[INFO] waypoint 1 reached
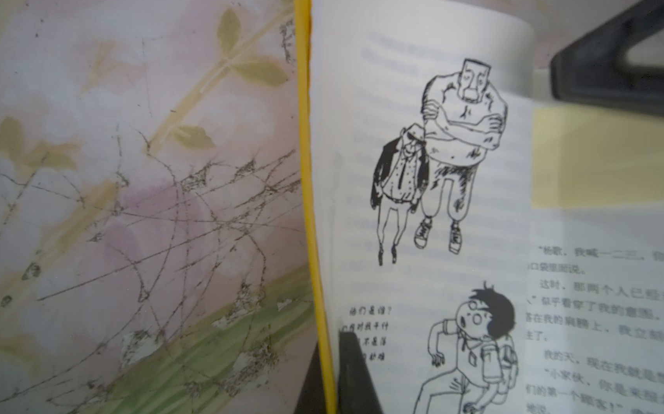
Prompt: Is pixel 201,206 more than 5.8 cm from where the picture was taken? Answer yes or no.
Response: yes

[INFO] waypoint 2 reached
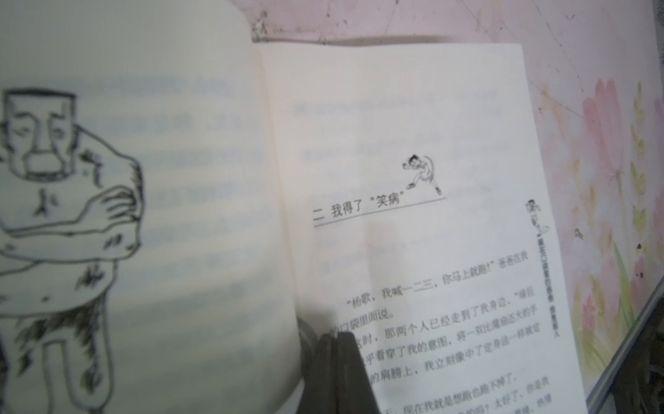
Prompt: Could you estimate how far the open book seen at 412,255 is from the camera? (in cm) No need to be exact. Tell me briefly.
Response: Roughly 11 cm.

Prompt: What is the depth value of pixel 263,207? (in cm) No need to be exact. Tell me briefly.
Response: About 8 cm from the camera.

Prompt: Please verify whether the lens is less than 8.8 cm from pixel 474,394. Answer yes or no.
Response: no

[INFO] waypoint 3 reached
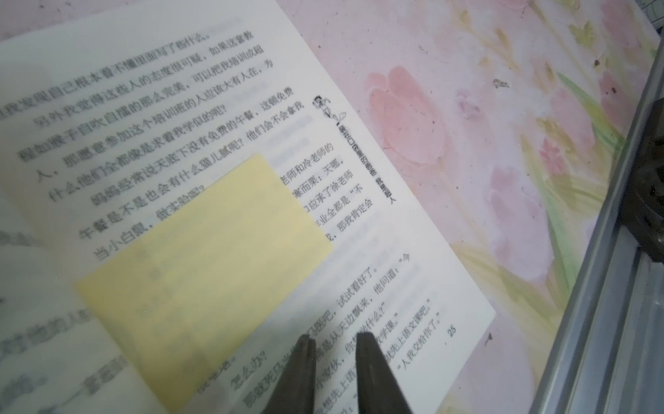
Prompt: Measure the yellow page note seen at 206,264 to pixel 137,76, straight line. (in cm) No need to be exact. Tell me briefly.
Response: Around 8 cm, point to point.

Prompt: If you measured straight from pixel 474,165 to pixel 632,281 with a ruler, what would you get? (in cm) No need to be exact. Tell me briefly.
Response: roughly 17 cm

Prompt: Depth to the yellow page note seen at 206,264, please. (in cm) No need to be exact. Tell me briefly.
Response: Approximately 11 cm.

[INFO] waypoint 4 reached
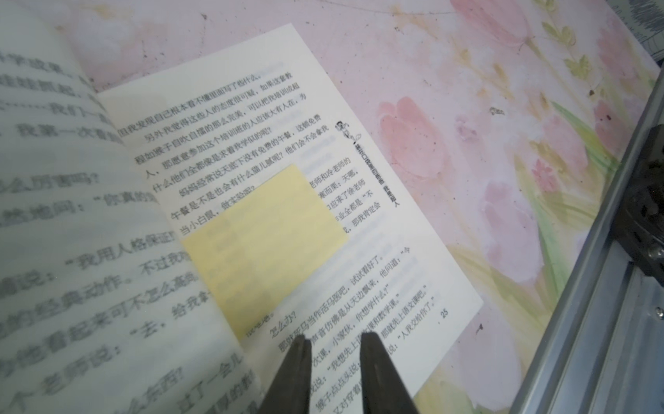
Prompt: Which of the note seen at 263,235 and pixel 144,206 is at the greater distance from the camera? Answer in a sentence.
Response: The note seen at 263,235, it's more distant.

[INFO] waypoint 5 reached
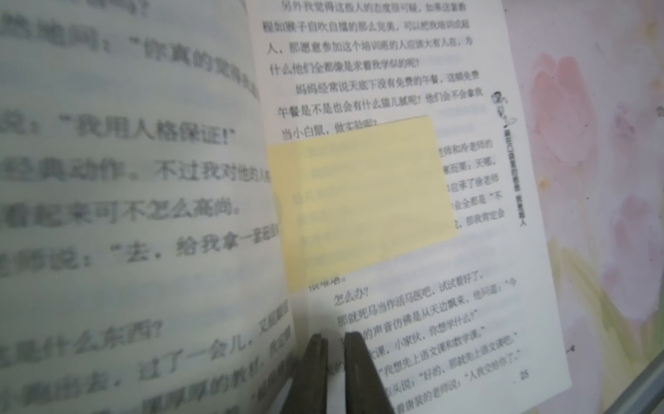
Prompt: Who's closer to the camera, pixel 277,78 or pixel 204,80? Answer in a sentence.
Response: Pixel 204,80 sits closer.

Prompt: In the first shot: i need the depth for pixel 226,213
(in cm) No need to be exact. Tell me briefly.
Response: Maybe 14 cm.

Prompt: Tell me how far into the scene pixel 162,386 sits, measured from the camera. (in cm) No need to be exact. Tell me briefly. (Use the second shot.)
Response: About 7 cm.

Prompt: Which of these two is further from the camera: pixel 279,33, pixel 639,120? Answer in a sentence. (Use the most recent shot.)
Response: Pixel 639,120 is further.

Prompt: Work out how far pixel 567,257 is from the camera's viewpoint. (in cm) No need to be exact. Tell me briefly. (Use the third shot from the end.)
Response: 18 cm.

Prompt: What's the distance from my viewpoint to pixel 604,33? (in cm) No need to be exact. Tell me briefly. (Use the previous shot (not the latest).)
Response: About 33 cm.

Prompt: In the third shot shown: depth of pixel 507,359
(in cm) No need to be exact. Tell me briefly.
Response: Roughly 15 cm from the viewpoint.

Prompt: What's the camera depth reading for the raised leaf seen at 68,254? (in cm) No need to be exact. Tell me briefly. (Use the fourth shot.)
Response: Close to 8 cm.

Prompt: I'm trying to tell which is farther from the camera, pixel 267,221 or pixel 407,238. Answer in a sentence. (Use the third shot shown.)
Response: That would be pixel 407,238.

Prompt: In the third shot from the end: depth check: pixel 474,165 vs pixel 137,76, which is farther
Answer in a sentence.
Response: Pixel 474,165 is deeper.

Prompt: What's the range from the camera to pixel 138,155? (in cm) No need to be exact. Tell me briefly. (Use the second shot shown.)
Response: Around 7 cm.

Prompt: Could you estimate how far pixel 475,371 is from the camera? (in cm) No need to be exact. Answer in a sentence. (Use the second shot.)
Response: Pixel 475,371 sits about 12 cm away.

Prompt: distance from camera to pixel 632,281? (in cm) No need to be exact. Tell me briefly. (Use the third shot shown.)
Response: About 20 cm from the camera.

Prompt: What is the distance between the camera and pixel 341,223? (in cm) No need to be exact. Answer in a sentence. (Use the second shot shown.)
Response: It's about 10 cm away.

